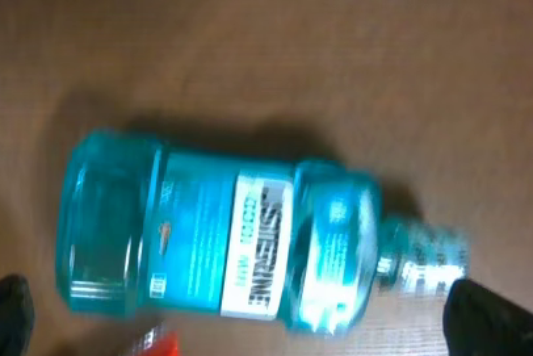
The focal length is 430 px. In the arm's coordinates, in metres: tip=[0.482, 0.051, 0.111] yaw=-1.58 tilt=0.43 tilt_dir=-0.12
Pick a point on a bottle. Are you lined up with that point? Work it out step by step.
Bottle: at (227, 235)
Spot straight below the gripper: (227, 230)
Gap right in the picture ≈ 0.000 m
Gap up in the picture ≈ -0.002 m
Picture right, in the arm's axes = (cos(yaw), sin(yaw)) = (cos(-1.58), sin(-1.58)) = (-0.009, -1.000)
Picture up, in the arm's axes = (-sin(yaw), cos(yaw)) = (1.000, -0.009)
Move = gap right × picture right + gap up × picture up = 0.000 × (-0.009, -1.000) + (-0.002) × (1.000, -0.009) = (-0.002, 0.000) m
Goal = tip + move = (0.482, 0.051) + (-0.002, 0.000) = (0.480, 0.051) m
Length of the move = √((-0.002)² + 0.000²) = 0.002 m
Lined up (within 0.02 m)? 0.002 < 0.02, so yes
